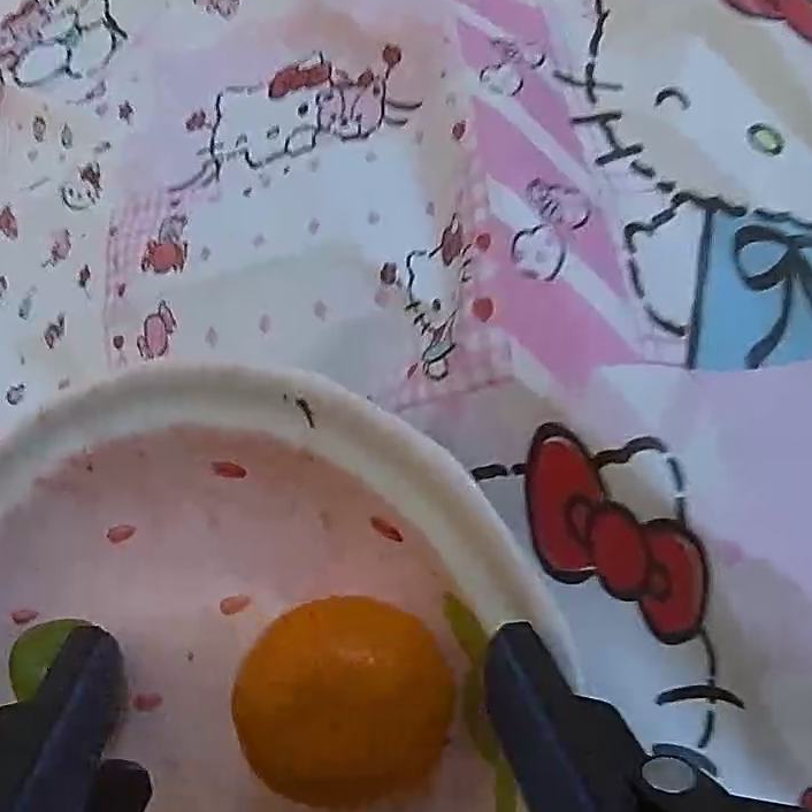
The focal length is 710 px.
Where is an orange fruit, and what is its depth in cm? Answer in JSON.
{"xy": [345, 690], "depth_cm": 12.3}
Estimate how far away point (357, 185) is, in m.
0.17
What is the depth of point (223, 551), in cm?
17.6
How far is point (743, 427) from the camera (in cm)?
11.6
